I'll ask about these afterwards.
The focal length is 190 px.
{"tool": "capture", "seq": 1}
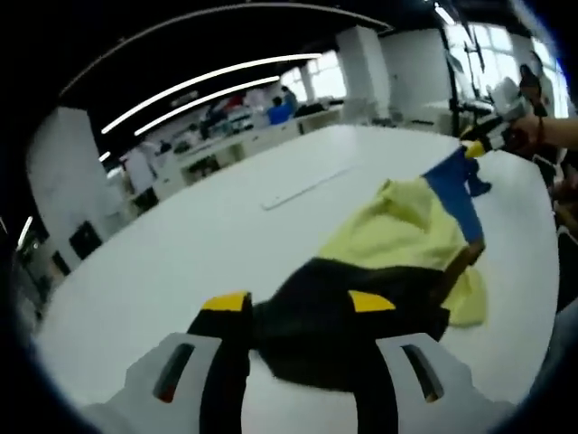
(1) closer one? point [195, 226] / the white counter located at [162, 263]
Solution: white counter located at [162, 263]
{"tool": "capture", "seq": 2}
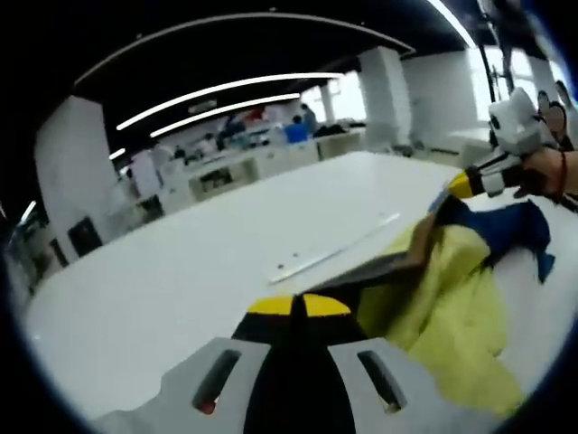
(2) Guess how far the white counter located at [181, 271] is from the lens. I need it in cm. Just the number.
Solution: 32
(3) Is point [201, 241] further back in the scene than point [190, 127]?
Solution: No.
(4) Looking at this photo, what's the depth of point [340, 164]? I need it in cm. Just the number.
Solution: 81
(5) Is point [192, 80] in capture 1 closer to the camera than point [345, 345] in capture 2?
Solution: No.
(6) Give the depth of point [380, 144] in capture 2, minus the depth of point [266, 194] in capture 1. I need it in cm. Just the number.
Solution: 173
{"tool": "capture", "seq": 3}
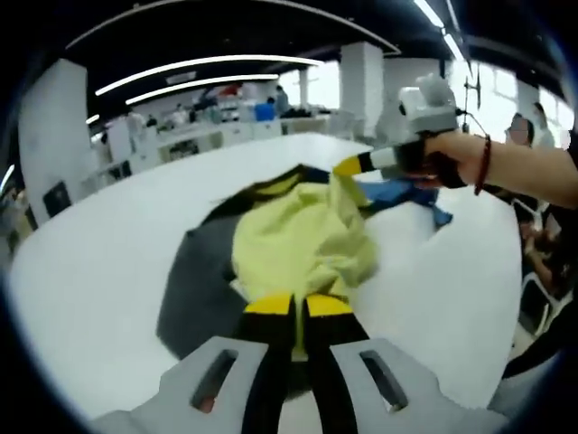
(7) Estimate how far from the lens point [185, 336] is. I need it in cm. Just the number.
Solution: 14
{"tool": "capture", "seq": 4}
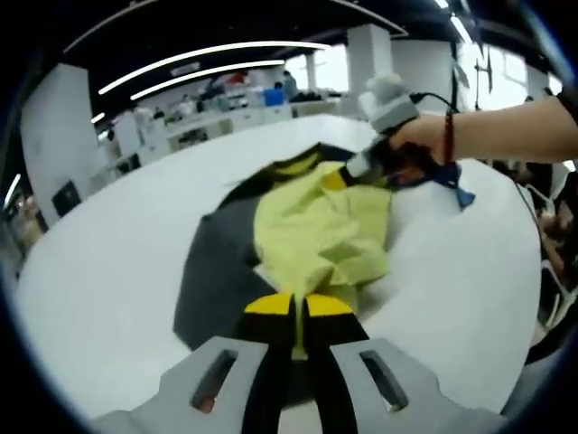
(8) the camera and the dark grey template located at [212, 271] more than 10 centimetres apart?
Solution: Yes.
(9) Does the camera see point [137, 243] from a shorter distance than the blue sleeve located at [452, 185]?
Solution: Yes.
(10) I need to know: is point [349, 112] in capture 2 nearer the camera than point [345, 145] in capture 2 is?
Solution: No.
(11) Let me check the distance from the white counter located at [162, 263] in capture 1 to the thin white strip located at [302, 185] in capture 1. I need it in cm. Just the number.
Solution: 39
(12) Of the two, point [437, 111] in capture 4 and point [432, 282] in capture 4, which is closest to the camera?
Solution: point [432, 282] in capture 4
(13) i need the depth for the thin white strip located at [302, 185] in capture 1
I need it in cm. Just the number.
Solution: 47
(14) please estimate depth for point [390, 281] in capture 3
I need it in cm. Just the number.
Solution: 20
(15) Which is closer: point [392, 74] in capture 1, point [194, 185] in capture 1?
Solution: point [194, 185] in capture 1
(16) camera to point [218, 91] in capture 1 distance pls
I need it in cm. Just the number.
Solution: 480
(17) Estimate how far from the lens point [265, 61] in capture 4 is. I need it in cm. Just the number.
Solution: 473
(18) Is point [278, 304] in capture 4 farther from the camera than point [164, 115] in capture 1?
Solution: No.
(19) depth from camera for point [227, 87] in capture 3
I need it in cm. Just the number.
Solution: 481
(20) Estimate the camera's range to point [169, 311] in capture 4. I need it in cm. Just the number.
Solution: 15
